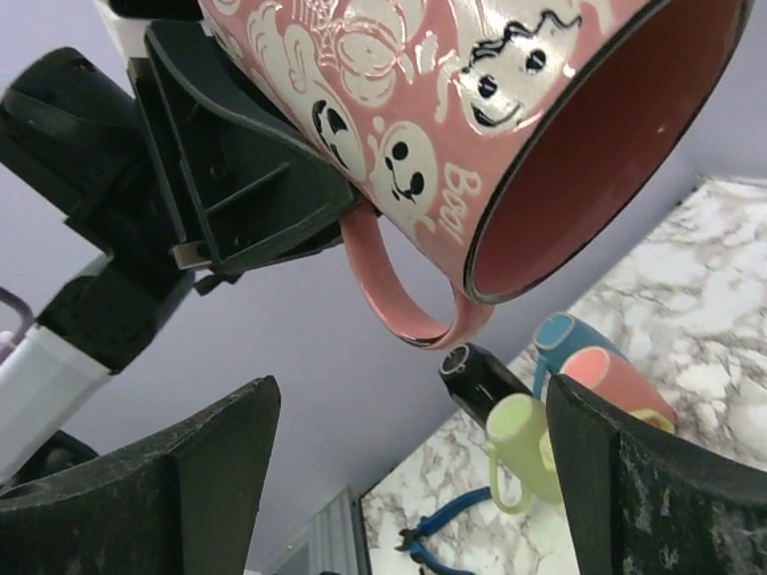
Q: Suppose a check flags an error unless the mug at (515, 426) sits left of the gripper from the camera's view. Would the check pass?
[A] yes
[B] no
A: B
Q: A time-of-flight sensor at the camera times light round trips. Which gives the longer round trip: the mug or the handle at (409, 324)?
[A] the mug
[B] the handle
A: A
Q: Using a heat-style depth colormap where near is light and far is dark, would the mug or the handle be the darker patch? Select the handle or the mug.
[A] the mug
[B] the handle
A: A
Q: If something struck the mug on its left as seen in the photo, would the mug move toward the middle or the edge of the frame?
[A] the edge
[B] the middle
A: A
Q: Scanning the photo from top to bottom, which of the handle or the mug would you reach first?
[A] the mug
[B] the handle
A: B
